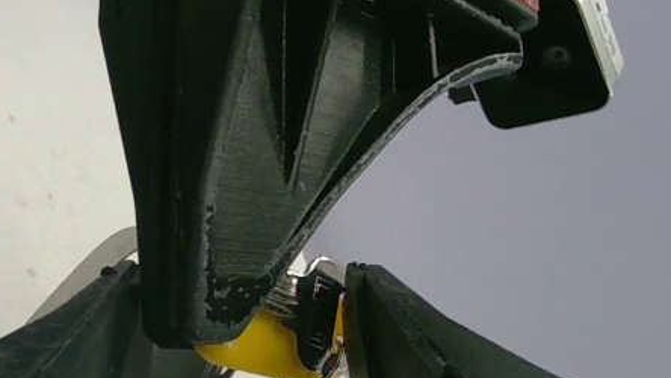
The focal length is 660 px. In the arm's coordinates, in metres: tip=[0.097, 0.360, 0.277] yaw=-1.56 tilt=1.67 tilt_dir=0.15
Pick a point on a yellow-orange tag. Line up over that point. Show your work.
Yellow-orange tag: at (251, 345)
Where the gripper would land: below the picture
Gap right in the picture ~ -0.002 m
Gap up in the picture ~ -0.024 m, ignoring height (the point only appears above the landing spot because of the viewpoint)
Picture right, in the arm's axes = (cos(yaw), sin(yaw)) = (cos(-1.56), sin(-1.56)) = (0.011, -1.000)
Picture up, in the arm's axes = (-sin(yaw), cos(yaw)) = (1.000, 0.011)
Move = gap right * picture right + gap up * picture up = -0.002 * (0.011, -1.000) + (-0.024) * (1.000, 0.011) = (-0.024, 0.002) m
Goal = tip + move = (0.097, 0.360) + (-0.024, 0.002) = (0.073, 0.362) m
Distance to move = sqrt((-0.024)**2 + 0.002**2) = 0.024 m
Lined up already (within 0.02 m)? 0.024 >= 0.02, so no
